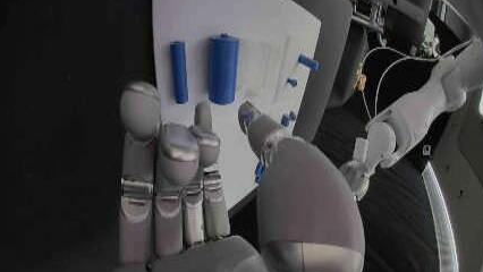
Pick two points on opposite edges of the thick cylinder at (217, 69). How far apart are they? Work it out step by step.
True span ≈ 3.3 cm
Opposite edges: (206, 69), (237, 69)
Span in pixels = 237 − 206 = 31 px
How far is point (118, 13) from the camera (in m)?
0.085
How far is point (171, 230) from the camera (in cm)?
8.3
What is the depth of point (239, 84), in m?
0.205
